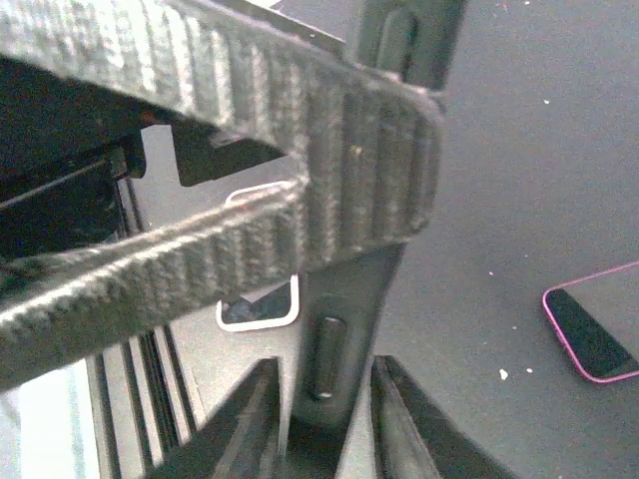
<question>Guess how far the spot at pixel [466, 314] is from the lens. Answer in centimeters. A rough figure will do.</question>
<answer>around 31 centimeters</answer>
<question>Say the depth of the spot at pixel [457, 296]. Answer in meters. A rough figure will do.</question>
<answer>around 0.32 meters</answer>
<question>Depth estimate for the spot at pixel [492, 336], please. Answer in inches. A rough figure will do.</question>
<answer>around 12 inches</answer>
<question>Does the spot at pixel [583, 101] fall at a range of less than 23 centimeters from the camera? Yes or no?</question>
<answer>no</answer>
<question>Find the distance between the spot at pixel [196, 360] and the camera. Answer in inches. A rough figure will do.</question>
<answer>around 14 inches</answer>
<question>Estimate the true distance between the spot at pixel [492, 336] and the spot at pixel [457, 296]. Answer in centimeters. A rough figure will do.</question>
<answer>around 4 centimeters</answer>
